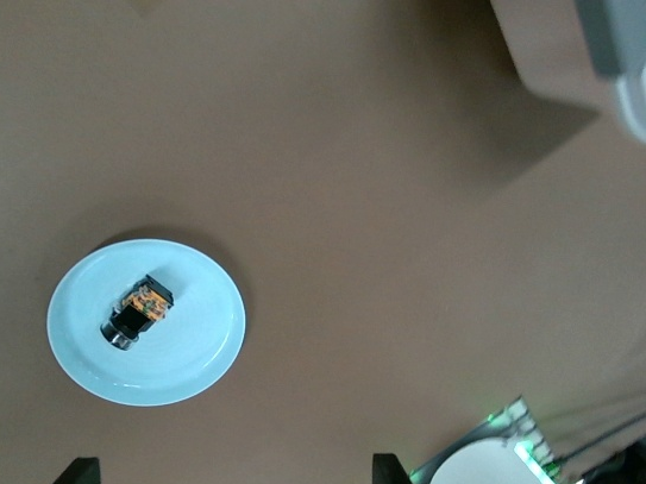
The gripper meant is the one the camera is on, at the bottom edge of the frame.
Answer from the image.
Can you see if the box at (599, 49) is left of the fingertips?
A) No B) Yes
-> A
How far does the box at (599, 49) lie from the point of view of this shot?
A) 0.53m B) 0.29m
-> B
